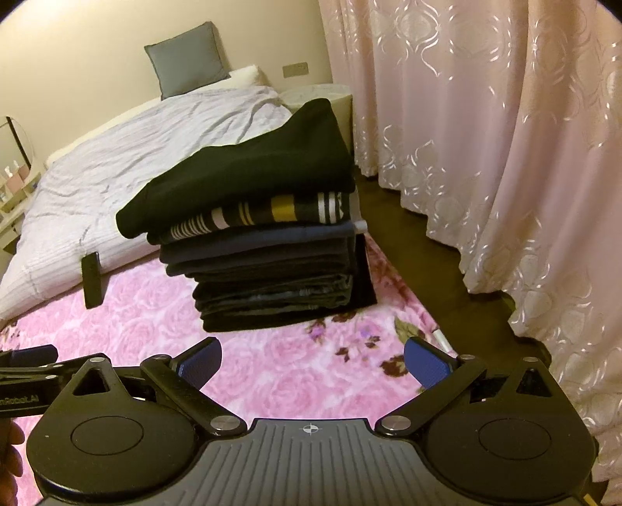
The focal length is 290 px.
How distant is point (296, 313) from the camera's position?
553mm

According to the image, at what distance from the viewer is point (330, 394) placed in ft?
1.453

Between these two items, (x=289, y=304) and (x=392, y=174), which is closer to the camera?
(x=289, y=304)

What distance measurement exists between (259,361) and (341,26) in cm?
159.5

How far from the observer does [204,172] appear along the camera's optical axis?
386mm

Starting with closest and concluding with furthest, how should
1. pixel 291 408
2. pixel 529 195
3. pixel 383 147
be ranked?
pixel 291 408 → pixel 529 195 → pixel 383 147

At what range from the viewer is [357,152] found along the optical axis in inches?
66.32

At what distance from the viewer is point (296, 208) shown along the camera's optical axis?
381 millimetres

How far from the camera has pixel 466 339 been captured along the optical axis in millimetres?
965

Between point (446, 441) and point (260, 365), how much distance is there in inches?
19.24

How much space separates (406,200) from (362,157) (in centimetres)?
42.6

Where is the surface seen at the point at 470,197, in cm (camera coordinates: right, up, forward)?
(62.6, 28.2, 96.6)

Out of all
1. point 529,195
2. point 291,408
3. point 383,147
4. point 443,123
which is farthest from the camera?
point 383,147

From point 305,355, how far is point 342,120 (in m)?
1.466

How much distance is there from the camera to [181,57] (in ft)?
3.909

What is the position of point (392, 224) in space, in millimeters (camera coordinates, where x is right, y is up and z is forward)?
(431, 238, 1423)

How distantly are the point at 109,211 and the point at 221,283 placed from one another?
26.66 inches

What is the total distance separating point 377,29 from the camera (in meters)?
0.912

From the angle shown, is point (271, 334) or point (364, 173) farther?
point (364, 173)

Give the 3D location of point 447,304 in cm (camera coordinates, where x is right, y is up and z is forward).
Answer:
(56.6, -13.9, 107.8)

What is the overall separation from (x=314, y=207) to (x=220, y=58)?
1.568 m

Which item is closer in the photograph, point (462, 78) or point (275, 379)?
point (275, 379)

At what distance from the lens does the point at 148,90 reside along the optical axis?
129.4 cm
